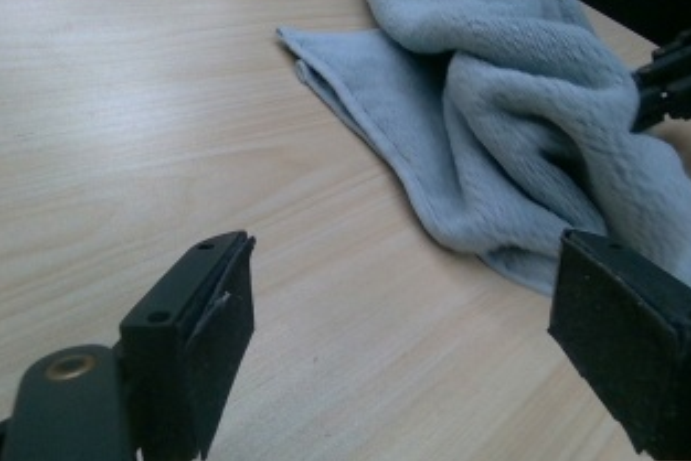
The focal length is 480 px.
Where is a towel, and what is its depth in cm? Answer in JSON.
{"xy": [506, 122], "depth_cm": 21.7}
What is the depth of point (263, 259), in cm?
18.8
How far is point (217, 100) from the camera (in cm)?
24.5
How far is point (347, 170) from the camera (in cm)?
23.7
